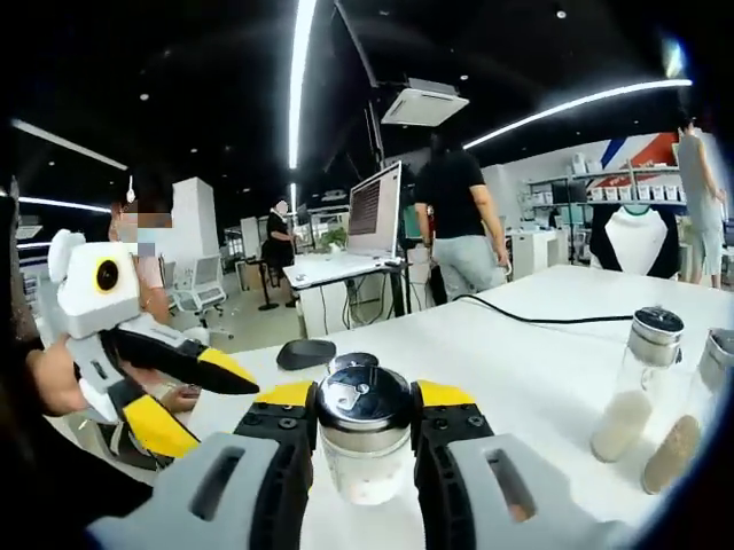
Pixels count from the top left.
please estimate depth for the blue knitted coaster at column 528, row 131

no blue knitted coaster in view

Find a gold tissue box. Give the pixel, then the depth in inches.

gold tissue box not visible

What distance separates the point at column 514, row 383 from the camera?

9.0 inches

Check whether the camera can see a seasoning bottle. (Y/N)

Y

